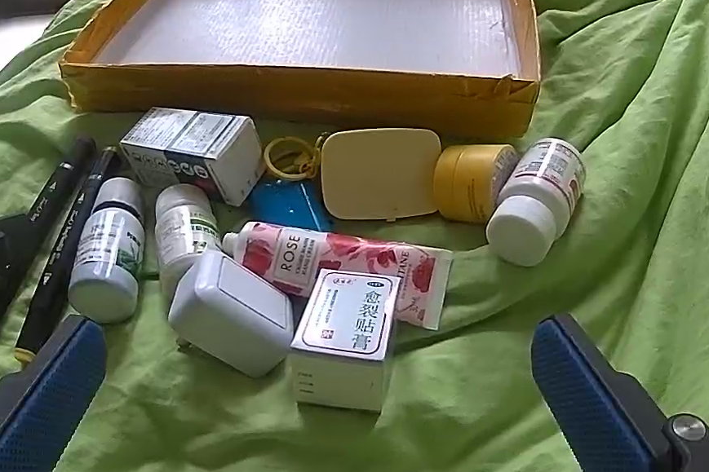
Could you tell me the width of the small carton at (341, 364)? 1.3 inches
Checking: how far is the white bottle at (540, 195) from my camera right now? 8.0 inches
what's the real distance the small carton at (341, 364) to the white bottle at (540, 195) 4.4 inches
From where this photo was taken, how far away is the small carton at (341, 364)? 6.7 inches
